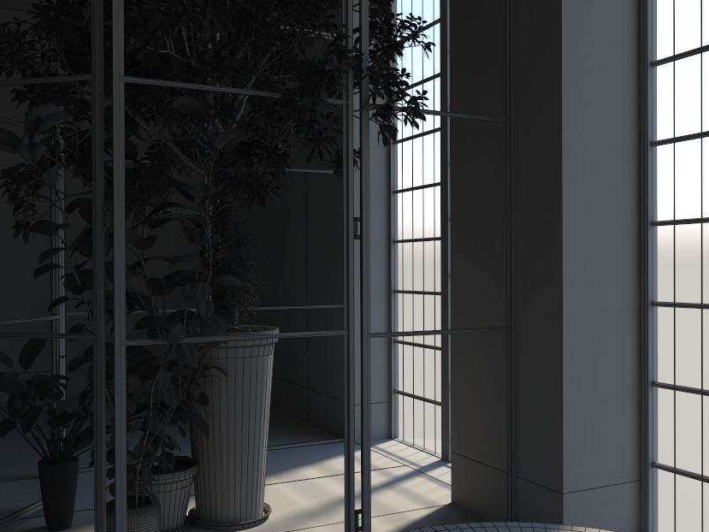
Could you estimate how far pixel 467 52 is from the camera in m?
4.52

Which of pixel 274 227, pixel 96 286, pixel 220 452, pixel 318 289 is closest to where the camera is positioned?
pixel 96 286

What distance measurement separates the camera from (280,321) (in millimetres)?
7825

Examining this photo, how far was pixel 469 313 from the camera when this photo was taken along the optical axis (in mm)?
4501

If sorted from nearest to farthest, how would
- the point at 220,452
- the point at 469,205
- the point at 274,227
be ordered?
1. the point at 220,452
2. the point at 469,205
3. the point at 274,227

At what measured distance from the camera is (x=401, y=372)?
20.8 ft

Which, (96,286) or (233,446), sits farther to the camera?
(233,446)

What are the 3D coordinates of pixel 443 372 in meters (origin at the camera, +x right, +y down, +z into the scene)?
(0.67, 0.80, 5.72)

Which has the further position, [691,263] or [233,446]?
[233,446]

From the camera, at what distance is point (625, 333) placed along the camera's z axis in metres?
3.99

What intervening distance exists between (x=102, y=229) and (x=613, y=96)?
2.63 metres

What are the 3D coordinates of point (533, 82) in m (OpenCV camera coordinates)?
(0.94, -0.96, 3.99)

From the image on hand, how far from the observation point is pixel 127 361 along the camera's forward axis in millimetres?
3956

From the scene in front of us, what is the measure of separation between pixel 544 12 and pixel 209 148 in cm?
198

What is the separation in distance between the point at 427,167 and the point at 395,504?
2.63 m

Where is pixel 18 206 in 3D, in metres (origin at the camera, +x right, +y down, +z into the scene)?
(-1.79, -0.32, 4.02)

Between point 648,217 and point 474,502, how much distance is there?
1.91 m

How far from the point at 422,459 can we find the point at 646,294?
7.85ft

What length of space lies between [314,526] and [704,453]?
82.0 inches

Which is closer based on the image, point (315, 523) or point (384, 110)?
point (384, 110)

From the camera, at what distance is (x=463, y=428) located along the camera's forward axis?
4.56 metres

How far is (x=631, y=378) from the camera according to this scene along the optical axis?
4.01 meters

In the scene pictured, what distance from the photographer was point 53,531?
4170 millimetres
